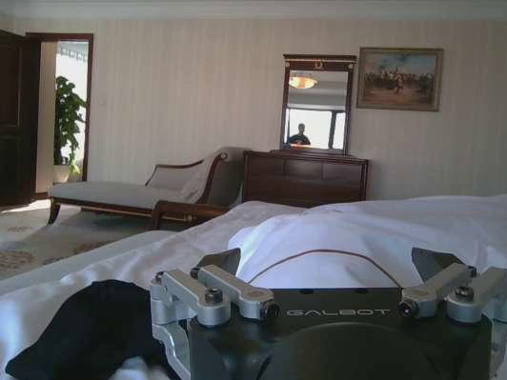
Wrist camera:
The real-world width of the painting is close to 0.77 metres.
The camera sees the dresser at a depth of 3.42 metres.
